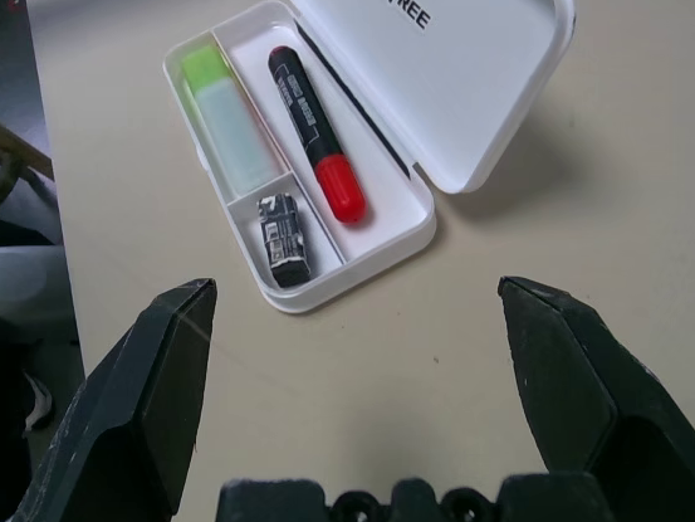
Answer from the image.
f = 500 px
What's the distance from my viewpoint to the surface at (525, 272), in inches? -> about 8.1 inches
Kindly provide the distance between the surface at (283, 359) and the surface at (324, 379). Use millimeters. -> about 20 millimeters
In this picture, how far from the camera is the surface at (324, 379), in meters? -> about 0.199 meters
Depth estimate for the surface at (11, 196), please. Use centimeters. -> about 124.9 centimeters
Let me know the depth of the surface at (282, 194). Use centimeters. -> about 23.3 centimeters
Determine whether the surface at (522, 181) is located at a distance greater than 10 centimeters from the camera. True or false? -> true
